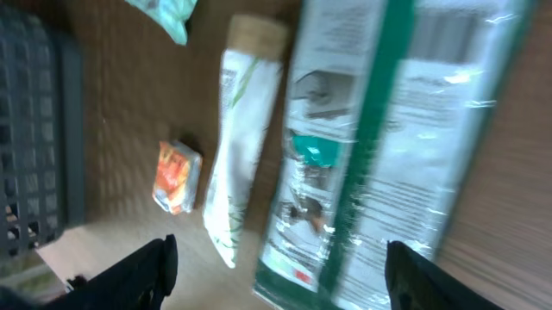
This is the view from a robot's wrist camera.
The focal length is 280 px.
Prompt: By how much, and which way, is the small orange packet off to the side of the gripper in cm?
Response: left 10.1

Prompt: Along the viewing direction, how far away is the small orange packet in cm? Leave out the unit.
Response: 29.4

